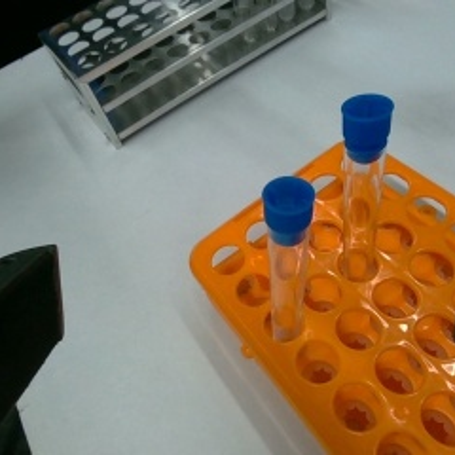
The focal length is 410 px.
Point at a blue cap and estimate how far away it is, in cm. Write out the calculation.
Position in the image: (287, 194)
Endpoints: (288, 177), (288, 245)
Apparent size = 245 − 177 = 68 px
Real size ≈ 2.2 cm
Depth = focal length × real size ÷ apparent size = 410 × 2.2 ÷ 68 = 13.3 cm
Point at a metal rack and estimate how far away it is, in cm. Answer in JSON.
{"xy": [141, 52], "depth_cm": 33.4}
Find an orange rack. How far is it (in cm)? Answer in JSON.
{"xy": [387, 389], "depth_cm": 16.4}
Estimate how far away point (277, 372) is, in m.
0.174
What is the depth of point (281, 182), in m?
0.130
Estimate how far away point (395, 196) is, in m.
0.208
